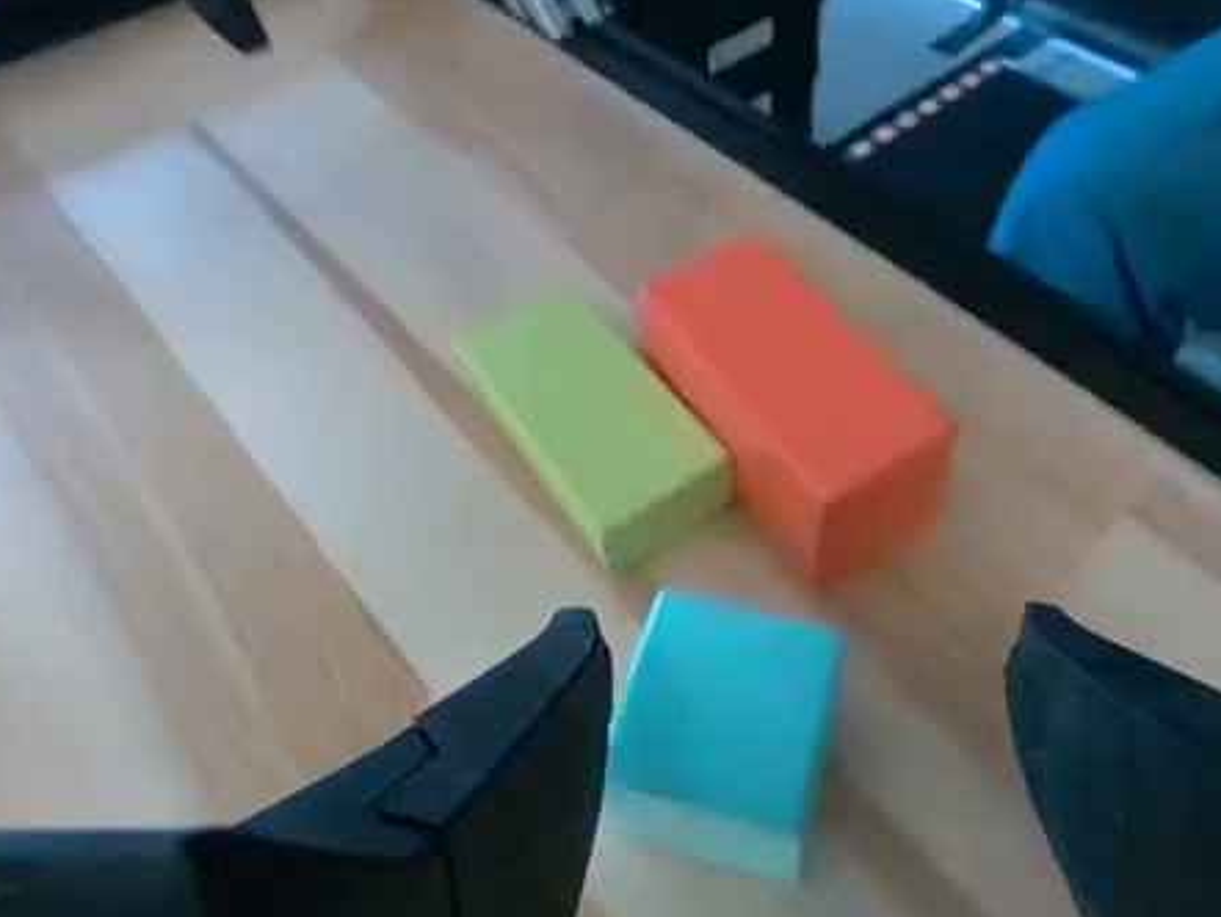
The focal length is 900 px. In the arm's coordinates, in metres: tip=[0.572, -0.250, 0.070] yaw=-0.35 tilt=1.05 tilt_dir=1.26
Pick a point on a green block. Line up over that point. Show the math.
Green block: pixel (589, 426)
Going straight down, the gripper lands at: (807, 725)
Offset right in the picture ≈ -0.038 m
Offset up in the picture ≈ 0.066 m
Picture right, in the arm's axes = (cos(yaw), sin(yaw)) = (cos(-0.35), sin(-0.35)) = (0.939, -0.343)
Picture up, in the arm's axes = (-sin(yaw), cos(yaw)) = (0.343, 0.939)
Move = offset right × picture right + offset up × picture up = -0.038 × (0.939, -0.343) + 0.066 × (0.343, 0.939) = (-0.013, 0.075) m
New position = tip + move = (0.572, -0.250) + (-0.013, 0.075) = (0.559, -0.175) m
Length of the move = √((-0.013)² + 0.075²) = 0.076 m
Lined up to begin with (within 0.02 m)? 0.076 ≥ 0.02, so no
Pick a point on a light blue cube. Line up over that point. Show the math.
Light blue cube: pixel (722, 727)
Going straight down, the gripper lands at: (807, 725)
Offset right in the picture ≈ -0.013 m
Offset up in the picture ≈ 0.000 m
Picture right, in the arm's axes = (cos(yaw), sin(yaw)) = (cos(-0.35), sin(-0.35)) = (0.939, -0.343)
Picture up, in the arm's axes = (-sin(yaw), cos(yaw)) = (0.343, 0.939)
Move = offset right × picture right + offset up × picture up = -0.013 × (0.939, -0.343) + 0.000 × (0.343, 0.939) = (-0.012, 0.004) m
New position = tip + move = (0.572, -0.250) + (-0.012, 0.004) = (0.560, -0.246) m
Length of the move = √((-0.012)² + 0.004²) = 0.013 m
Lined up to begin with (within 0.02 m)? 0.013 < 0.02, so yes
